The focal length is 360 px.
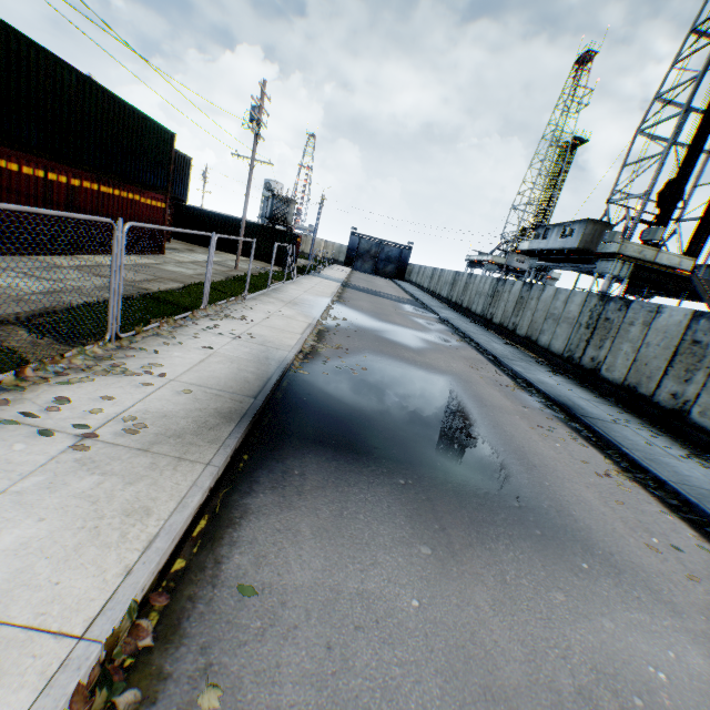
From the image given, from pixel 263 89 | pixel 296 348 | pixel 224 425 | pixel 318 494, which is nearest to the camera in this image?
pixel 318 494

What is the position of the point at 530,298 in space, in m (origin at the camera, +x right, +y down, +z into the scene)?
(9.59, -3.06, 19.36)

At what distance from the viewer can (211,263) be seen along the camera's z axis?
958 cm

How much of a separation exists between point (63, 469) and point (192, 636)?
2.05 metres

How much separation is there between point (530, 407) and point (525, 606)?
23.5 ft

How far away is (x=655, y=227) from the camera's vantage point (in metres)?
16.2

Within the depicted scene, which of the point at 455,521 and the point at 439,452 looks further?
the point at 439,452

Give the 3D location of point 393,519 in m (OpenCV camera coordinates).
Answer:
(0.45, 1.92, 4.14)

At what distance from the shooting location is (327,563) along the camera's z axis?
3355 millimetres

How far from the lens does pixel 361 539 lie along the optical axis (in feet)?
12.2

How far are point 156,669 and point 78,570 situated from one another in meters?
0.89

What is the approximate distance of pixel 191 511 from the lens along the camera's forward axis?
333 cm

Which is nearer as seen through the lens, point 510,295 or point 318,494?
point 318,494

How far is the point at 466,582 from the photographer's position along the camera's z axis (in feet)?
11.6

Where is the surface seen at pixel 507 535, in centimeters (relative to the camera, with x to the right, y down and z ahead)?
(188, 223, 438)

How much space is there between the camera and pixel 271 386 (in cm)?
638

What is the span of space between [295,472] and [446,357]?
382 inches

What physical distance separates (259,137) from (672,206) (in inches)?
1009

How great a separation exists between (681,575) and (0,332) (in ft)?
35.8

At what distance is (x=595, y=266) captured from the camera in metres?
22.3

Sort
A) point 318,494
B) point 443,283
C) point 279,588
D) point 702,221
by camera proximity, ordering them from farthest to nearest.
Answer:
point 443,283
point 702,221
point 318,494
point 279,588

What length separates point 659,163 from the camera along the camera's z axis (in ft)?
73.4

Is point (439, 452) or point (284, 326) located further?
point (284, 326)
